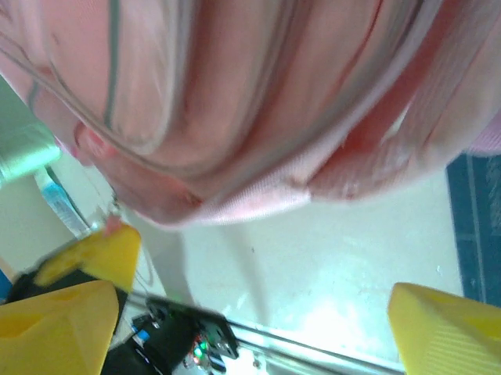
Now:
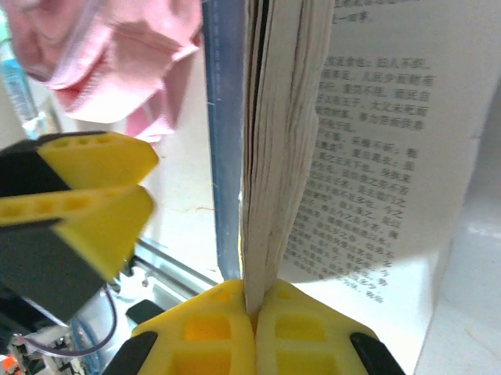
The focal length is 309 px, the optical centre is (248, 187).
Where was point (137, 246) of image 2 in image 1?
[236, 330]
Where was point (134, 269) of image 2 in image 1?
[239, 350]
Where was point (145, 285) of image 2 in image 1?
[257, 365]
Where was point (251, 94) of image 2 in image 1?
moved
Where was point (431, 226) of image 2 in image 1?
out of view
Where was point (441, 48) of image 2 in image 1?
out of view
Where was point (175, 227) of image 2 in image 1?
[285, 310]
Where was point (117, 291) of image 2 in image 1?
[223, 371]
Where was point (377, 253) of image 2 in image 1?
out of view
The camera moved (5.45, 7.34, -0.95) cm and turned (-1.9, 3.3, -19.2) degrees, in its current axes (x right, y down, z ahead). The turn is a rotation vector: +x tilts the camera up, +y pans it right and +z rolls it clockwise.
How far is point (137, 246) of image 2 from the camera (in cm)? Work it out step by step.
Match in image 1: (236, 330)
Lens distortion: small
Without the rotation = (236, 330) rotated by (1.9, -3.3, 19.2) degrees = (174, 304)
Disparity in y = 304 - 246 = 58 px
Pixels from centre = 304 - 187 = 117 px
Depth = (focal length · move down - pixels from centre · move ahead) / disparity = (309 · 7.34 - 117 · (-0.95)) / 58 = (2268.06 - (-111.15)) / 58 = 2379.21 / 58 = 41.0 cm
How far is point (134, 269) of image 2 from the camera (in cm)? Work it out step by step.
Match in image 1: (239, 350)
Lens distortion: small
Without the rotation = (239, 350) rotated by (1.9, -3.3, 19.2) degrees = (171, 324)
Disparity in y = 324 - 269 = 55 px
Pixels from centre = 324 - 187 = 137 px
Depth = (focal length · move down - pixels from centre · move ahead) / disparity = (309 · 7.34 - 137 · (-0.95)) / 55 = (2268.06 - (-130.15)) / 55 = 2398.21 / 55 = 43.6 cm
